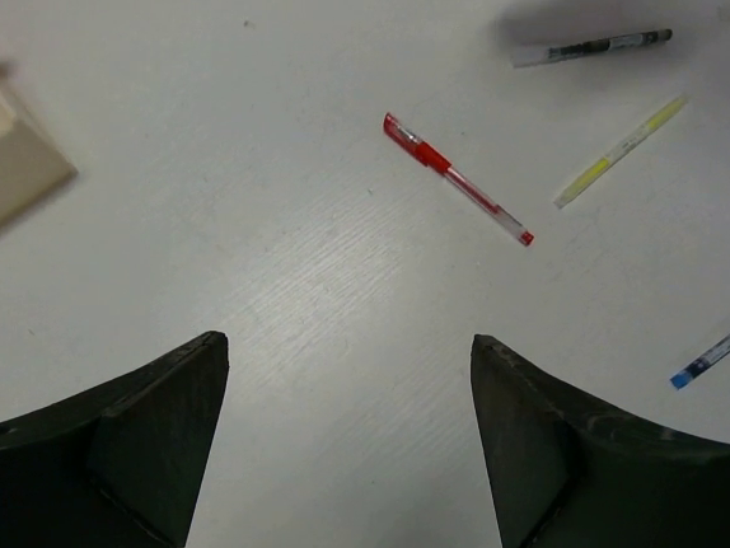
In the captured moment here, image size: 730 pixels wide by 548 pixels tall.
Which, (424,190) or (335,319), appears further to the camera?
(424,190)

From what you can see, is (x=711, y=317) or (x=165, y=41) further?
(x=165, y=41)

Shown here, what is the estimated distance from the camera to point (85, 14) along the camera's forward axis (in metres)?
0.411

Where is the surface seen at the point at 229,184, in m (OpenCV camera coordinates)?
(-0.103, -0.067, 0.381)

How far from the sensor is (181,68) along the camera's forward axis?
1.324 ft

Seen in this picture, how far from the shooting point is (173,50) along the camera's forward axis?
407mm

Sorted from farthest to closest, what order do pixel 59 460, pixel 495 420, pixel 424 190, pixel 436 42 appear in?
pixel 436 42 → pixel 424 190 → pixel 495 420 → pixel 59 460

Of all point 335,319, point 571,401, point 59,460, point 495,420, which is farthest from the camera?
point 335,319

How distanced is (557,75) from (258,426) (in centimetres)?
36.5

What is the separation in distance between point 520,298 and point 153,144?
0.304m

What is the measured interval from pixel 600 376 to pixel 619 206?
135 mm

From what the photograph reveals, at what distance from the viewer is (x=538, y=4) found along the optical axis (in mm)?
434

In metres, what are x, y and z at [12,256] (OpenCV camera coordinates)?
(-0.258, -0.013, 0.361)

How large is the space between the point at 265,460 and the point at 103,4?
1.273ft

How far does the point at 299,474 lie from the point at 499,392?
25.5 centimetres

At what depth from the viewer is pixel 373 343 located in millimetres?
357

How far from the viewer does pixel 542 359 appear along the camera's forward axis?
1.182 feet

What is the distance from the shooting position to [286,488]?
1.086 ft

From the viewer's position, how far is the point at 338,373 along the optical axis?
351mm

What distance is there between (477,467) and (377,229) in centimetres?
18.5

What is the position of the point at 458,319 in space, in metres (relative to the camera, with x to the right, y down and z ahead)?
(0.068, 0.034, 0.364)

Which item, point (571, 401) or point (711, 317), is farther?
point (711, 317)

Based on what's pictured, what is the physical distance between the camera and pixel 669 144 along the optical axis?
0.407 meters
